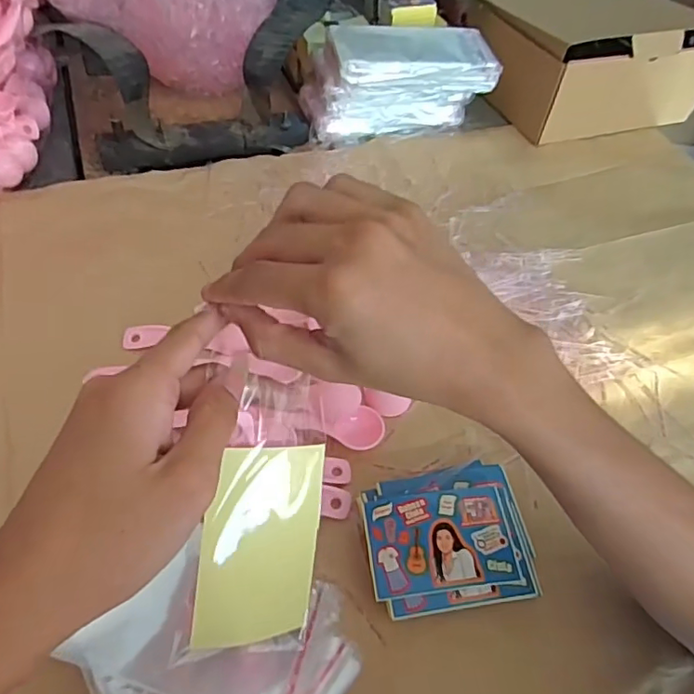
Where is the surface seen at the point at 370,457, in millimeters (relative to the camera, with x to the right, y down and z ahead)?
(18, 82, 411)

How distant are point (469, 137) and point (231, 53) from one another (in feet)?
1.009

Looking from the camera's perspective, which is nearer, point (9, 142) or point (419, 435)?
point (419, 435)

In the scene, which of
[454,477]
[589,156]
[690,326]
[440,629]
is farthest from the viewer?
[589,156]

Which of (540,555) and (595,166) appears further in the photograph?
(595,166)

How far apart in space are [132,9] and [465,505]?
594mm

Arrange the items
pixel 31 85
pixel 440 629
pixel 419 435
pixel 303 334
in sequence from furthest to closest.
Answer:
pixel 31 85, pixel 419 435, pixel 440 629, pixel 303 334

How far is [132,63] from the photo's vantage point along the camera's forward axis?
589mm

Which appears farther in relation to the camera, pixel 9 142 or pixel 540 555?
pixel 9 142

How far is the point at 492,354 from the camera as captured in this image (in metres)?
0.238

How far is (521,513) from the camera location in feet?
1.228

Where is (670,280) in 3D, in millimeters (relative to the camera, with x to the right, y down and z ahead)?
(315, -65, 541)

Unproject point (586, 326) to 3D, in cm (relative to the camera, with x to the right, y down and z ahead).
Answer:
(21.3, -1.8, 49.5)

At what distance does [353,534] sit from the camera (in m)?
0.375

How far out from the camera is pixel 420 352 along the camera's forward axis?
0.226 metres

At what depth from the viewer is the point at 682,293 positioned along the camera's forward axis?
52.8cm

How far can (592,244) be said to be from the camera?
0.555 metres

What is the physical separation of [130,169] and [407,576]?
505 mm

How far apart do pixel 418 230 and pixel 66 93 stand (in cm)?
66.1

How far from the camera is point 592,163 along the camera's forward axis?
66.0 centimetres

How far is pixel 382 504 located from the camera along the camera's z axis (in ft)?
1.194

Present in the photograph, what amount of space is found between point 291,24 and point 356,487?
54.1 cm

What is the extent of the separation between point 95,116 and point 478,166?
466 millimetres
